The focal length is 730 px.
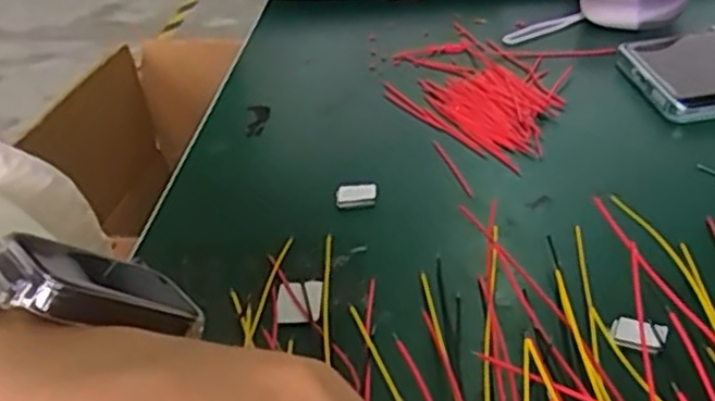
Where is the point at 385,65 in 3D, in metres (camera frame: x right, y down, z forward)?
(0.018, -0.071, 0.397)

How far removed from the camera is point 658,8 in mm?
382

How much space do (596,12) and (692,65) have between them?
0.061 meters

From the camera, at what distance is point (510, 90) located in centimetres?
34.4

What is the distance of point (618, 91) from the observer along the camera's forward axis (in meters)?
0.353

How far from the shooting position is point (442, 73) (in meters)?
0.375

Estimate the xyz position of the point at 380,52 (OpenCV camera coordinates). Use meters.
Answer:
(0.015, -0.079, 0.406)

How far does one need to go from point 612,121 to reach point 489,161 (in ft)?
0.244

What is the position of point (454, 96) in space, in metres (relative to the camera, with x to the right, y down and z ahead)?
(0.048, -0.049, 0.351)

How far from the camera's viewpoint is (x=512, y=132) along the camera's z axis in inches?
12.48

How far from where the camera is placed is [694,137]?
31.4 centimetres

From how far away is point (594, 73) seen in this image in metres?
0.371

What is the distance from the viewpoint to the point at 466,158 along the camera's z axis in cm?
31.2

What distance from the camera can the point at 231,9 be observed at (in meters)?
2.533
